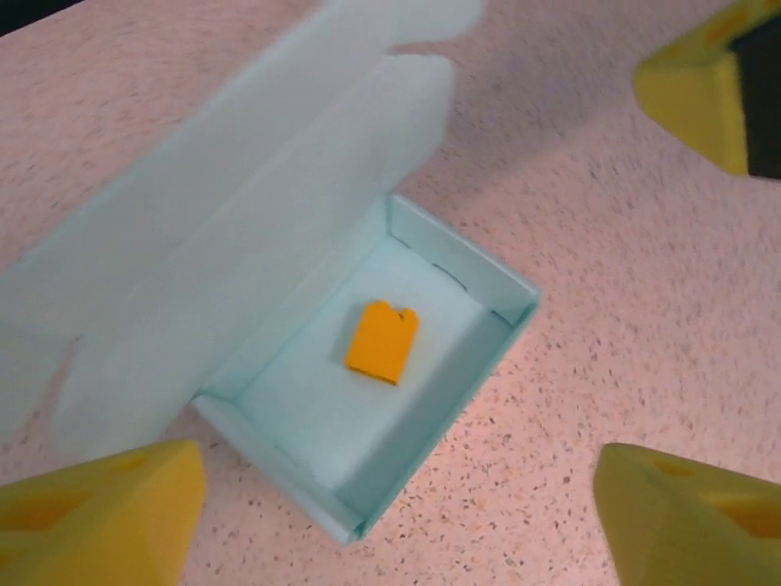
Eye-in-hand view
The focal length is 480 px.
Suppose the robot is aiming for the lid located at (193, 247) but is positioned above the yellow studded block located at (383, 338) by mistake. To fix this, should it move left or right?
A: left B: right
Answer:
A
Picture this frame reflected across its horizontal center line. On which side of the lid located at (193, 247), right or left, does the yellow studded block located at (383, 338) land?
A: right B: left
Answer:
A
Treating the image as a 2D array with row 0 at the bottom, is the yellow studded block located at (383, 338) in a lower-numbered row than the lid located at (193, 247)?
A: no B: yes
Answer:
B
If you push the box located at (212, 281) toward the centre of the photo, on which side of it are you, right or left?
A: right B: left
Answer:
B
